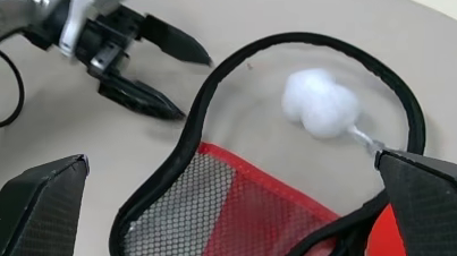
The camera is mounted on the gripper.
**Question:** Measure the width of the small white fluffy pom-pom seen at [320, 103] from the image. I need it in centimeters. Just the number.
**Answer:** 4.4

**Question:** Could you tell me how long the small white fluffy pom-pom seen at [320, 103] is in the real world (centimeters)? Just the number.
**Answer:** 6.4

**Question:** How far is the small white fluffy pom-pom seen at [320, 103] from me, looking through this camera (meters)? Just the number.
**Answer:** 0.354

